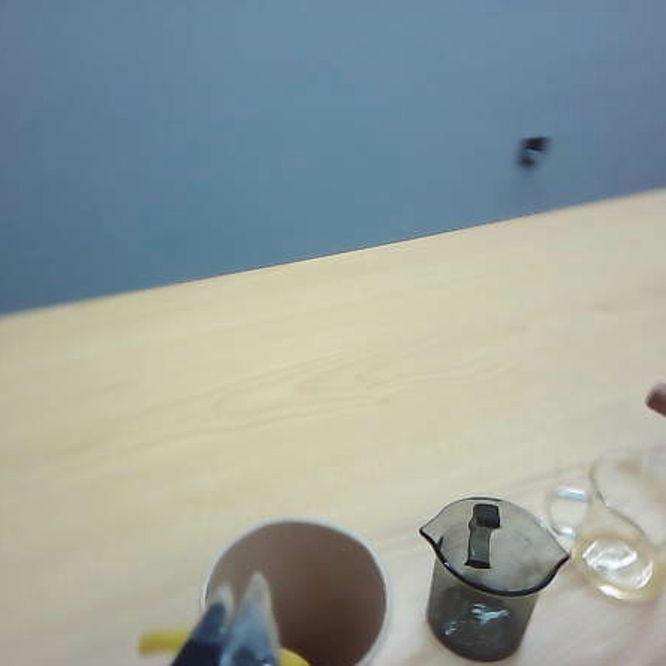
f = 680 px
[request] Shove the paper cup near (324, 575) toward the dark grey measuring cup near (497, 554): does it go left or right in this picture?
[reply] Right
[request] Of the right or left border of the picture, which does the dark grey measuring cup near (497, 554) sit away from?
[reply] Left
